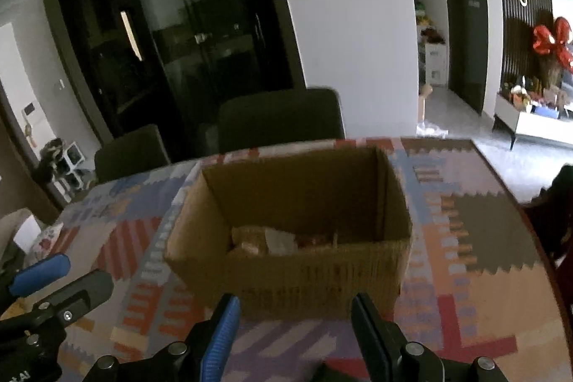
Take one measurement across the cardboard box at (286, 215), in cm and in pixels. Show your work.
Real size ≈ 19.5 cm
Endpoints: (285, 156), (290, 319)
Apparent size = √((290 − 285)² + (319 − 156)²) = 163 px
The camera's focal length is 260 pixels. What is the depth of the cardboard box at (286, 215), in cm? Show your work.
Depth = focal length × real size / apparent size = 260 × 19.5 / 163 = 31.1 cm
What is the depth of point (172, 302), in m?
0.368
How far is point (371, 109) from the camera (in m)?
1.238
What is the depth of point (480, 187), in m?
0.404
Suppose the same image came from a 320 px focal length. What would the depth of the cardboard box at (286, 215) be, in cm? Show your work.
Depth = focal length × real size / apparent size = 320 × 19.5 / 163 = 38.3 cm
